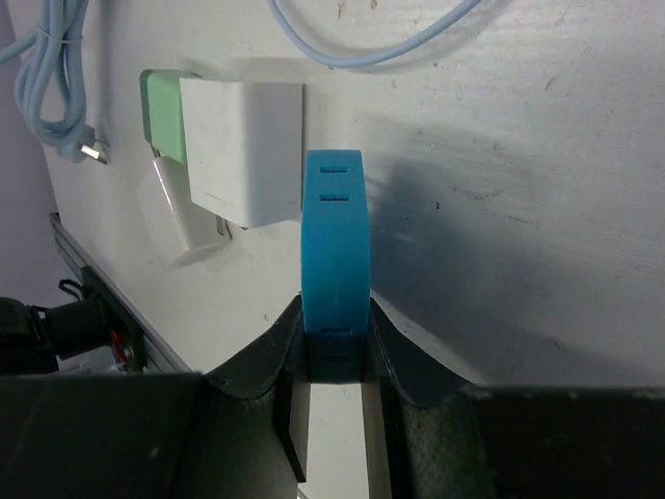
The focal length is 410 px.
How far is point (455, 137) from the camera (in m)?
0.121
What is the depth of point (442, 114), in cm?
12.2
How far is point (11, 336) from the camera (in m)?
0.403
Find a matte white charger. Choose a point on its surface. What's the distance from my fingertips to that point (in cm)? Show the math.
Where the fingertips would meet: pixel (337, 305), depth: about 14.9 cm
Matte white charger: pixel (243, 127), depth: about 14.9 cm
Ahead = object depth - fingertip depth = 14.9 - 14.9 = 0.0 cm
Right of the fingertips: about -3.4 cm
Down from the fingertips: about -6.5 cm
Distance = sqrt(ahead^2 + right^2 + down^2) = sqrt(0.0^2 + (-3.4)^2 + (-6.5)^2) = 7.3 cm
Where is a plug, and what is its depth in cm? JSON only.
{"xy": [81, 150], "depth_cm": 35.6}
